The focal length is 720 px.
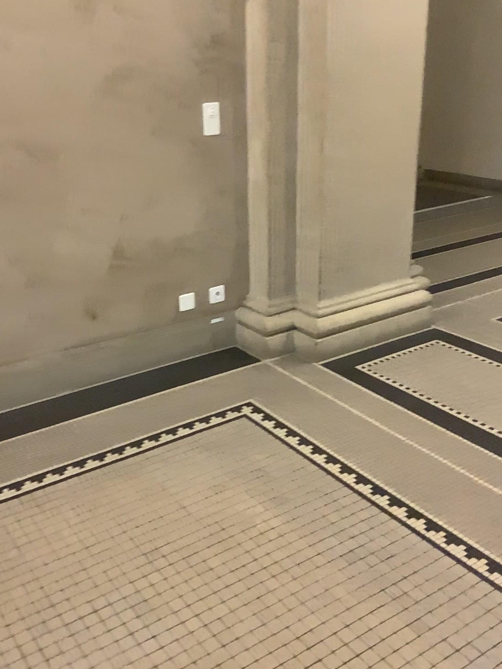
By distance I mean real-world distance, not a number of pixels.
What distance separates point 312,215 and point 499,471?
143 centimetres

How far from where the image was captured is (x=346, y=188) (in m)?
3.50

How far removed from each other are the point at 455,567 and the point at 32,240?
6.72 feet

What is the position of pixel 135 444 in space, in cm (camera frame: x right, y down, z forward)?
(-46, 43, 286)

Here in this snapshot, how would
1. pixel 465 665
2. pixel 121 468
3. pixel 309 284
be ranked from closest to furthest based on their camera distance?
pixel 465 665, pixel 121 468, pixel 309 284

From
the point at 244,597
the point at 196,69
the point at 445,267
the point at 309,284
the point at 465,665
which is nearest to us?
the point at 465,665

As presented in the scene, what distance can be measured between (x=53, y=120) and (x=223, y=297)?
125 cm

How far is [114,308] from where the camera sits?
3355mm

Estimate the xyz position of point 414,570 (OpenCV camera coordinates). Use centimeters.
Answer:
(48, 69, 217)

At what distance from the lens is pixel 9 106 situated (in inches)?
110

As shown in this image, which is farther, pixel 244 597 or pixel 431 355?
pixel 431 355

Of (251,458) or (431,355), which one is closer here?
(251,458)

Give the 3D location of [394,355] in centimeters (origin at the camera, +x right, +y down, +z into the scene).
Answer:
(71, 10, 361)

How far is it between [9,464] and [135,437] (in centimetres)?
49

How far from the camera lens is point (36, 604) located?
2.05 m

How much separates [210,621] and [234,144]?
2.25 m

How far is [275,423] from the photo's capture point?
9.87ft

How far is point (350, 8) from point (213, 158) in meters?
0.90

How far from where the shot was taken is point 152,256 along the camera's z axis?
11.1ft

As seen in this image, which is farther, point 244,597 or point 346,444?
point 346,444

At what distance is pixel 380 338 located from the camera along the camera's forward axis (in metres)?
3.79

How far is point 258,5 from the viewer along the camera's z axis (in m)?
3.19

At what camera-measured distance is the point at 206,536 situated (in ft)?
7.63
